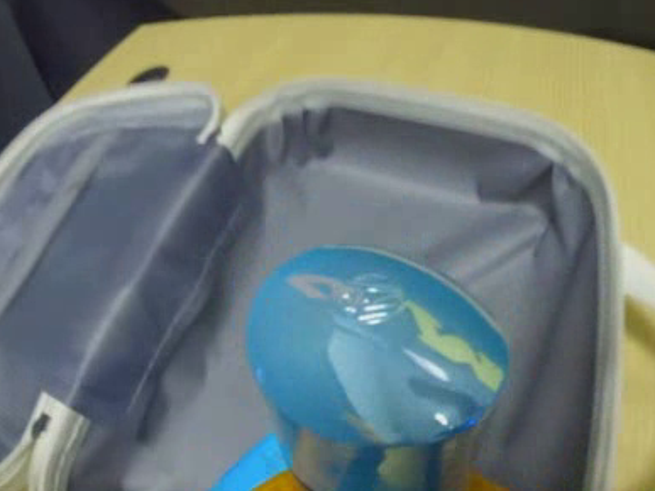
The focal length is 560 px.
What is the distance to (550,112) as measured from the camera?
404mm

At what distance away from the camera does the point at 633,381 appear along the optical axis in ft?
0.870

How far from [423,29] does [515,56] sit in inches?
3.98

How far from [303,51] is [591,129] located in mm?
278

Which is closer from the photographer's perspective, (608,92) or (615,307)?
(615,307)

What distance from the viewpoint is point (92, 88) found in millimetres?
558

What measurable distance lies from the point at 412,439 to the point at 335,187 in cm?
30.0

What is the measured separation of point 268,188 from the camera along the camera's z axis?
1.169 ft

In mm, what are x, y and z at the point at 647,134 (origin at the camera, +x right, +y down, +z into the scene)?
(245, -102, 374)

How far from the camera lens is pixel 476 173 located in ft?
1.080

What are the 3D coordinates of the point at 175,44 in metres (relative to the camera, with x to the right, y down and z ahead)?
(-0.173, -0.259, 0.579)

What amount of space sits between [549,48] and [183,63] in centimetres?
36.8

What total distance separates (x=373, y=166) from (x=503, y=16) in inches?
13.18

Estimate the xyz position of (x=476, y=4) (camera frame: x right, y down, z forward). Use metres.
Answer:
(0.157, -0.302, 0.542)

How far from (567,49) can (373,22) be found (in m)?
0.197

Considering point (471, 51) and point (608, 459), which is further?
point (471, 51)

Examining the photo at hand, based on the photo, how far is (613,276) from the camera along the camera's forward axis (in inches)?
9.28

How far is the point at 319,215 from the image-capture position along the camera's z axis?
34.7 cm

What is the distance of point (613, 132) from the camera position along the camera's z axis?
0.380 m

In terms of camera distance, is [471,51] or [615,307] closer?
[615,307]

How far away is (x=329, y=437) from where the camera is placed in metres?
0.067
